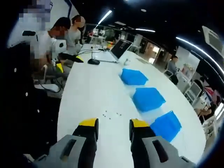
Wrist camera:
What's the depth of pixel (140, 49) in this frame? Report lengths in metres. No need to be exact.

4.26 metres

what is distance of the laptop at (120, 49) to the camera
Report lengths in metres. No need to be exact.

0.72 metres

Which is closer: pixel (117, 105), pixel (106, 123)?

Pixel (106, 123)

Distance of the resistors at (110, 118) from the lens? Report lengths in metres. No need to be exact.

0.25 metres

